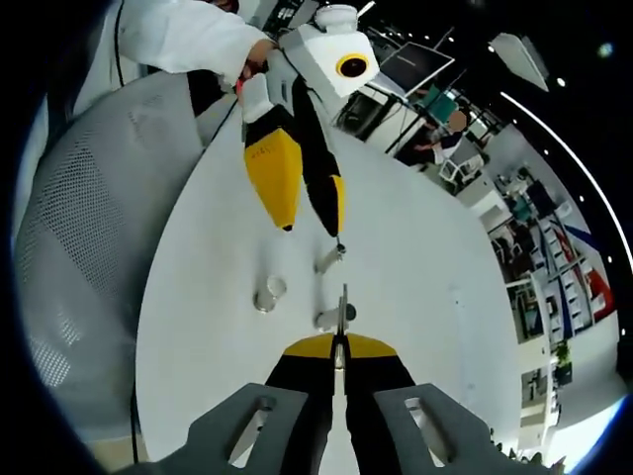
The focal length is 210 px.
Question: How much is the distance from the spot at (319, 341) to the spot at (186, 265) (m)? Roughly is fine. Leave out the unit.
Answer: 0.20

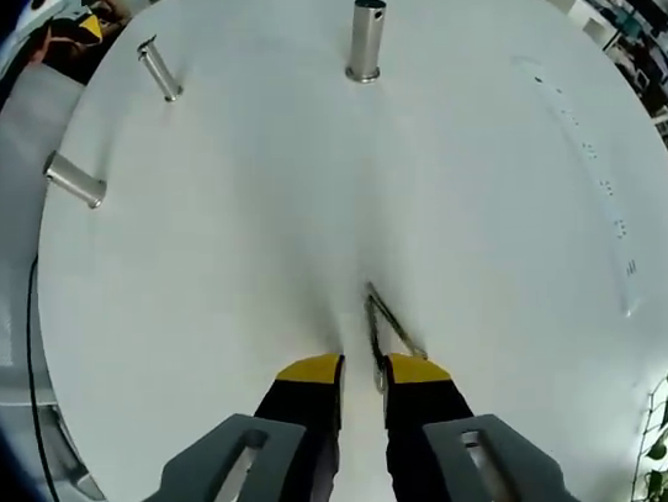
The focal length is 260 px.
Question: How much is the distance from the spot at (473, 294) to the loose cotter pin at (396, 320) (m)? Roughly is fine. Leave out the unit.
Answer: 0.05

